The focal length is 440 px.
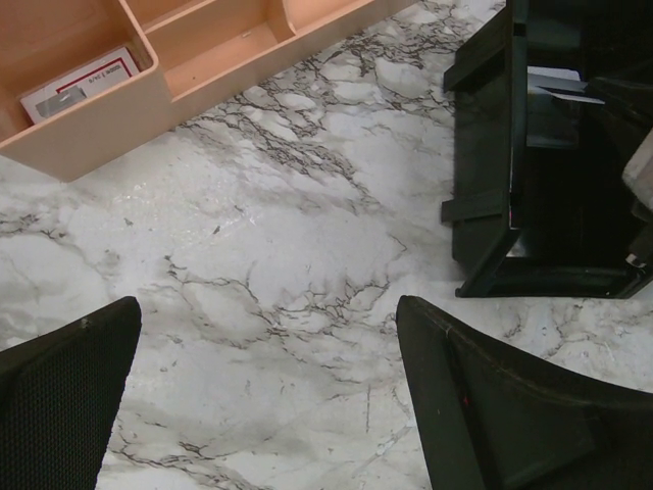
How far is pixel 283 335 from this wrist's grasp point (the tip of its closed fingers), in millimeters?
147

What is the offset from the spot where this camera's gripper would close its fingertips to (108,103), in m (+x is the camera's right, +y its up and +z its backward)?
(-0.081, 0.086, -0.049)

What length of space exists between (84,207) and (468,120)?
251 mm

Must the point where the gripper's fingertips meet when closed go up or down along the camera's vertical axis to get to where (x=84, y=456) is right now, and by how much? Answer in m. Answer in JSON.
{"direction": "down", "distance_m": 0.031}

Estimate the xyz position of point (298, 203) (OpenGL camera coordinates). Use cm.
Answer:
(-1.9, 2.7, -29.4)

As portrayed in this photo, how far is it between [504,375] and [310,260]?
0.216 m

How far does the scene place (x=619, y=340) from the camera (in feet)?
1.123

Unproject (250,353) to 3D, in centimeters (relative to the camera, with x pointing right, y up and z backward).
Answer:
(-5.0, -7.1, -28.5)

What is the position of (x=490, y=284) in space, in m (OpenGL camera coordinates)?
(0.097, -0.023, -0.271)

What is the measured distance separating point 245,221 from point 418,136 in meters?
0.133

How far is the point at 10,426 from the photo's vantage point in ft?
0.241

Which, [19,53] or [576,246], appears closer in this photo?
[19,53]

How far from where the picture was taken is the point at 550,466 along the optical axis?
6.7 centimetres

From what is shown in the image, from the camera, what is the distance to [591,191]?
0.327 meters

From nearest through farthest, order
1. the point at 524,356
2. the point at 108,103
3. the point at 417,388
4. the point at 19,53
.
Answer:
the point at 524,356, the point at 417,388, the point at 108,103, the point at 19,53

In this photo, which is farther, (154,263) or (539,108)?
(539,108)

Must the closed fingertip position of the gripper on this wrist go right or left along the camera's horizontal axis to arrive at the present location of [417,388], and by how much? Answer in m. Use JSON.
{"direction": "right", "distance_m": 0.046}

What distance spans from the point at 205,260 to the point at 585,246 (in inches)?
10.52

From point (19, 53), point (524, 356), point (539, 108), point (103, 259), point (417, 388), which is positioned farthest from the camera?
point (539, 108)

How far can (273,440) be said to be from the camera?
0.940 feet

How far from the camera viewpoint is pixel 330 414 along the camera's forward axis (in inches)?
11.61

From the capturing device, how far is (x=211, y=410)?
0.914 ft

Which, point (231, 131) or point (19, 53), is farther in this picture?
point (231, 131)

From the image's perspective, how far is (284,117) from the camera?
0.293 meters

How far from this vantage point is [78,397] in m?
0.098

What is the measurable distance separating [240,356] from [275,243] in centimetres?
7.7

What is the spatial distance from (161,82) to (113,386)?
5.86 inches
